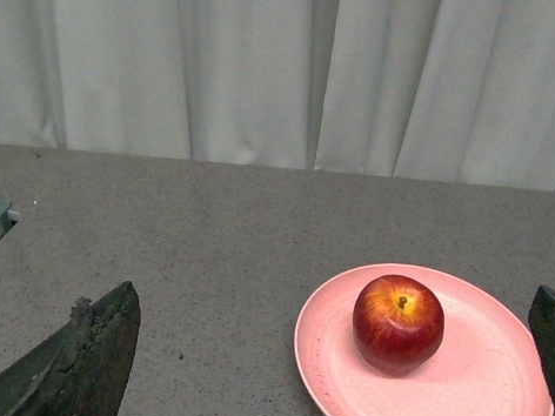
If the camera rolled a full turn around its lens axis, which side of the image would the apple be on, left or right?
right

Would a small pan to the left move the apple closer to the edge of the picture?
yes

